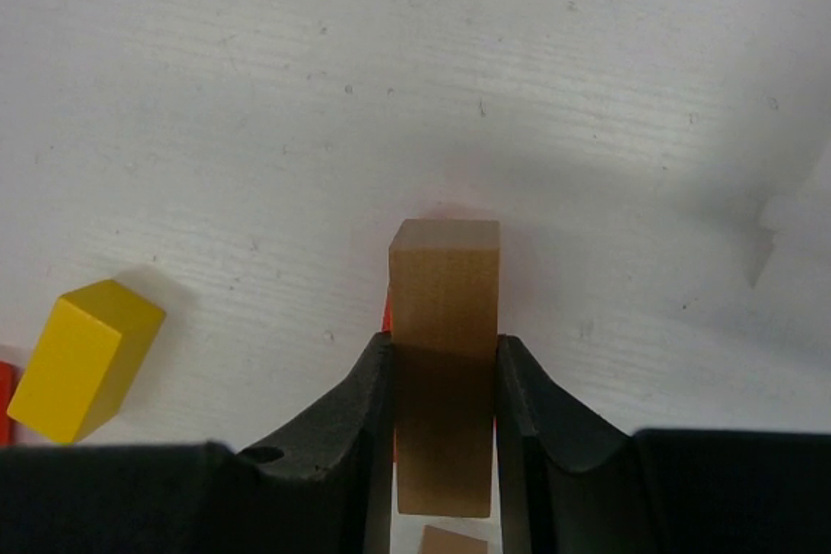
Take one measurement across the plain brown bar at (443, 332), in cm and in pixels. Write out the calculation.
Real size ≈ 7.6 cm
Endpoints: (443, 221), (443, 514)
Apparent size = 514 - 221 = 293 px
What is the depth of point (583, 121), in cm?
17.8
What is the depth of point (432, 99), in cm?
18.0
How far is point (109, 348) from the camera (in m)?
0.182
